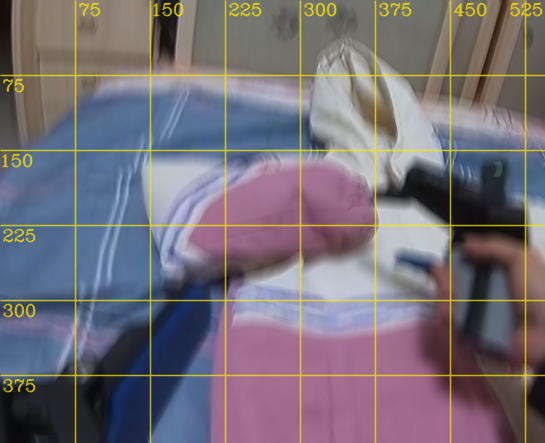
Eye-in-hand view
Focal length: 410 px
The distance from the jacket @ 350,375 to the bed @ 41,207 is 462 millimeters.
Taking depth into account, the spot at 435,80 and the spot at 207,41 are 710 millimeters apart.
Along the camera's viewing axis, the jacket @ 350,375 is 357 millimeters out.
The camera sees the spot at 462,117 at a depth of 1059 millimeters.
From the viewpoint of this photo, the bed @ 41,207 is 530 millimeters away.
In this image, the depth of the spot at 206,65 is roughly 1142 millimeters.
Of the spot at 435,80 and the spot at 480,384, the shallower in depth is the spot at 480,384.
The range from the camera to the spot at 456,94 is 1217 millimeters.
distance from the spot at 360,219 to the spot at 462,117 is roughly 771 millimeters
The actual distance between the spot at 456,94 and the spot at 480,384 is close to 1123 millimeters.
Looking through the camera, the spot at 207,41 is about 1099 millimeters away.
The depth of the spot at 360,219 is 489 millimeters.
